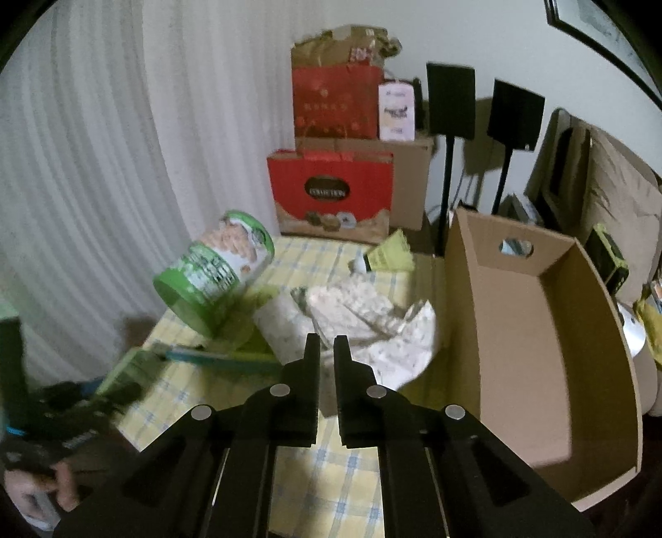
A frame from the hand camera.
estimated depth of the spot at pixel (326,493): 16.3 cm
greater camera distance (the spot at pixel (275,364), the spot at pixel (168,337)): The spot at pixel (168,337)
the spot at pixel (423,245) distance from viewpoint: 67.2 cm
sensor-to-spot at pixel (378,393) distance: 7.6 cm
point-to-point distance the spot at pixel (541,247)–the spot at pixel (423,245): 39.4 cm
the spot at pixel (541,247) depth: 28.4 cm
